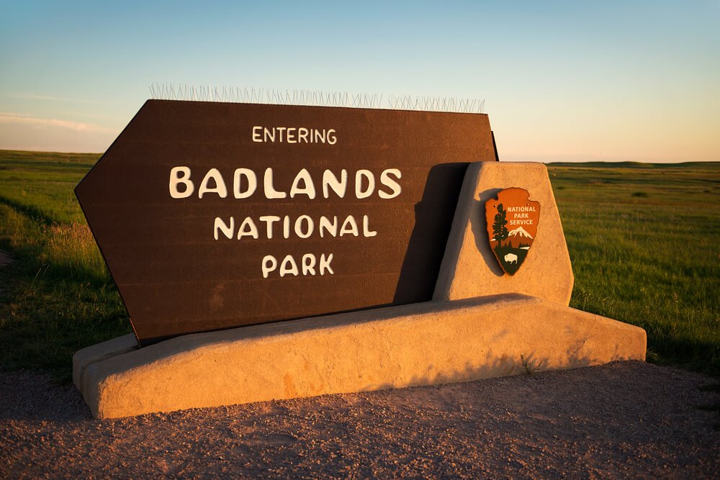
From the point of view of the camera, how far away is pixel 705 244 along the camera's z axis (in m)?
15.2

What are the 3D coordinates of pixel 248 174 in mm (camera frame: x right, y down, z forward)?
(-975, -570, 5258)

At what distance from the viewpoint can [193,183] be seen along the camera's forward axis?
5.11 meters

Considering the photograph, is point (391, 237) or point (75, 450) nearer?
point (75, 450)

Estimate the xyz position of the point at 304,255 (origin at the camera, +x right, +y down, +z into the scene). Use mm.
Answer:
(-497, 137, 5453)

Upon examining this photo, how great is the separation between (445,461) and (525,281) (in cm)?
274

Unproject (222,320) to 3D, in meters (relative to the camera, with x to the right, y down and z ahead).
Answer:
(-1.19, 0.70, 5.23)

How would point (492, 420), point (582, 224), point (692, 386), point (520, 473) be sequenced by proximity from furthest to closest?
point (582, 224), point (692, 386), point (492, 420), point (520, 473)

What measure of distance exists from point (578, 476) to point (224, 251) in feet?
10.6

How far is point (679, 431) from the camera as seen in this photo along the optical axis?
14.7 ft

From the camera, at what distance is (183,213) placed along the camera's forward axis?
509 cm

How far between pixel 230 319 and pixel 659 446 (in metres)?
3.45

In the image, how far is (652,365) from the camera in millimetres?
6039

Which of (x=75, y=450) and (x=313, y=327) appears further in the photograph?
(x=313, y=327)

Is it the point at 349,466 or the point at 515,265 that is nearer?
the point at 349,466

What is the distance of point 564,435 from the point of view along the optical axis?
4332 millimetres

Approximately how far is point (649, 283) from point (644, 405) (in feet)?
20.4

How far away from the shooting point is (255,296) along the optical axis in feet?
17.5

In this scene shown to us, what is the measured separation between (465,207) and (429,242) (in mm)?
487

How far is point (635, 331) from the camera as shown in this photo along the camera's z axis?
609cm

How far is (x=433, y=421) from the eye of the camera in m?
4.50

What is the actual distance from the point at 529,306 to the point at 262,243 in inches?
98.9

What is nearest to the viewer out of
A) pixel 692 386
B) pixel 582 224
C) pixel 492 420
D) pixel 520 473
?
pixel 520 473
